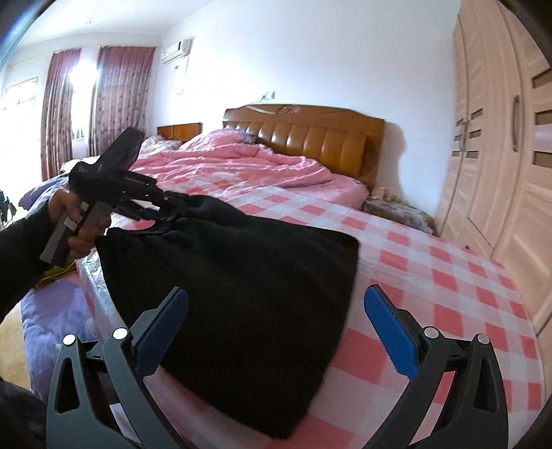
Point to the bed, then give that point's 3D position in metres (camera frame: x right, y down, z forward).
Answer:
[449, 276], at (0.327, 0.090, 0.302)

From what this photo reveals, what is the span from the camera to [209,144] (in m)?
1.60

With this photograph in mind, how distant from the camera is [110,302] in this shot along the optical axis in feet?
0.66

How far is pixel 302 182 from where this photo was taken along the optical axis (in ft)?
3.91

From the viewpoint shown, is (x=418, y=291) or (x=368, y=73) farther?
(x=368, y=73)

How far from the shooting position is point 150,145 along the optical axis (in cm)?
285.3

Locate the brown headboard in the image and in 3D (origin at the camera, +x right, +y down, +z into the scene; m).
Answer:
(311, 138), at (0.286, -0.788, 1.717)

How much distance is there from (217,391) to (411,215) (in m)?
1.58

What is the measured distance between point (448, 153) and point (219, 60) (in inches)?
114.67

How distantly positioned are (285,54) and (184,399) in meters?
2.55

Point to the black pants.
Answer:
(242, 294)

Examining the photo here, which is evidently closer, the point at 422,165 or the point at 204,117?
the point at 422,165

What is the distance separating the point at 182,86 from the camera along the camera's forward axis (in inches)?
104.75

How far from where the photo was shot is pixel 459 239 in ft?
2.58

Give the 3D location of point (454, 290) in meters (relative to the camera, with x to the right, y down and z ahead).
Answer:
(0.312, 0.107, 0.267)

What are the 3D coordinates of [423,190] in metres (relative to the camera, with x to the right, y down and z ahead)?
(1.223, -0.331, 1.462)

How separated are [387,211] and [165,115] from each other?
3855 mm

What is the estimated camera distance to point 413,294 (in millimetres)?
265

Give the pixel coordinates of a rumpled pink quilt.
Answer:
[235, 162]

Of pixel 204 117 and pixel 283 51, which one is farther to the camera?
pixel 204 117

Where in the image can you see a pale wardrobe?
(500, 155)

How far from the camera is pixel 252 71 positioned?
6.451ft
